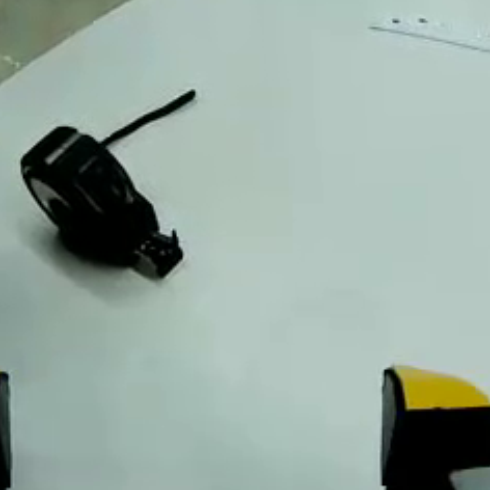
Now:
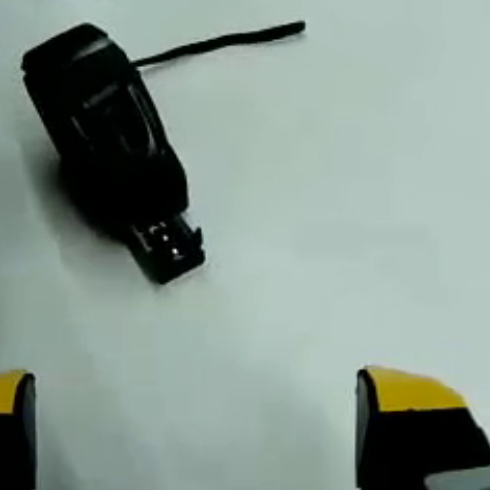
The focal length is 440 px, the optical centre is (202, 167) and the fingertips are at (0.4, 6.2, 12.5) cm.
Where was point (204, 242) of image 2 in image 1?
[180, 242]
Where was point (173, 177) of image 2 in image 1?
[146, 210]
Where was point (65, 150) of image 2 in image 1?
[63, 222]
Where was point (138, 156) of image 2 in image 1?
[121, 202]
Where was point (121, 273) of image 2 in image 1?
[132, 284]
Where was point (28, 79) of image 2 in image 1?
[28, 174]
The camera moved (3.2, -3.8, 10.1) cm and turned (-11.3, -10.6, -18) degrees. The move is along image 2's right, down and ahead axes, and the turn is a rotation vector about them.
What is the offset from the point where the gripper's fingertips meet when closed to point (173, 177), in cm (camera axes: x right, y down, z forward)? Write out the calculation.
Match in image 1: (146, 210)
Lens distortion: small
With the camera's turn undone = (146, 210) rotated by (11.3, 10.6, 18) degrees = (230, 117)
Disparity in y = 117 − 177 = -60 px
Pixels from centre = 117 − 167 = -50 px
Depth = (focal length × move down − pixels from centre × move ahead) ÷ disparity = (440 × (-3.8) − (-50) × 10.1) ÷ (-60) = (-1672 − (-505)) ÷ (-60) = -1167 ÷ (-60) = 19.4 cm
Right of the camera = (x − centre x) × depth ÷ focal length = (173 − 202) × 19.4 ÷ 440 = -1.3 cm
Down from the camera = (y − centre y) × depth ÷ focal length = (177 − 167) × 19.4 ÷ 440 = 0.4 cm
Offset = (right, down, depth) − fingertips = (-1.3, 0.4, 19.4) − (0.4, 6.2, 12.5) = (-1.7, -5.8, 6.9) cm
Between the fingers? no
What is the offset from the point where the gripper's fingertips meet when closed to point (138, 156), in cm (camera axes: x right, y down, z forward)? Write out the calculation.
Match in image 1: (121, 202)
Lens distortion: small
With the camera's turn undone = (121, 202) rotated by (11.3, 10.6, 18) degrees = (209, 102)
Disparity in x = 209 − 138 = 71 px
Pixels from centre = 209 − 202 = 7 px
Depth = (focal length × move right − pixels from centre × move ahead) ÷ disparity = (440 × 3.2 − 7 × 10.1) ÷ 71 = (1408 − 70.7) ÷ 71 = 1337.3 ÷ 71 = 18.8 cm
Right of the camera = (x − centre x) × depth ÷ focal length = (138 − 202) × 18.8 ÷ 440 = -2.7 cm
Down from the camera = (y − centre y) × depth ÷ focal length = (156 − 167) × 18.8 ÷ 440 = -0.5 cm
Offset = (right, down, depth) − fingertips = (-2.7, -0.5, 18.8) − (0.4, 6.2, 12.5) = (-3.1, -6.7, 6.3) cm
Between the fingers? no
